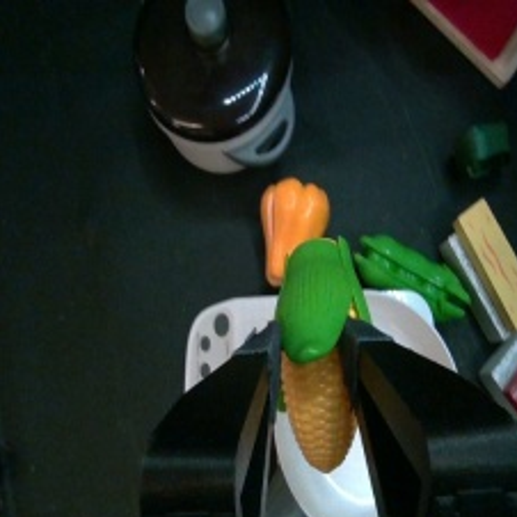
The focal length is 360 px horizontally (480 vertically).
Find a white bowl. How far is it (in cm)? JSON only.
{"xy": [341, 492], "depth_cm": 25.6}
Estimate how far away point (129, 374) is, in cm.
29.6
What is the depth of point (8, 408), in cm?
29.2
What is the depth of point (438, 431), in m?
0.073
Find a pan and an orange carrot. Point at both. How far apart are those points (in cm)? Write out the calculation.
Pan: pixel (216, 88), depth ≈ 24.6 cm
Orange carrot: pixel (289, 220), depth ≈ 27.1 cm
Difference across the image ≈ 8.2 cm
Depth difference = 27.1 - 24.6 = 2.5 cm
Total distance = sqrt(difference across the image^2 + depth difference^2) = sqrt(8.2^2 + 2.5^2) = 8.6 cm
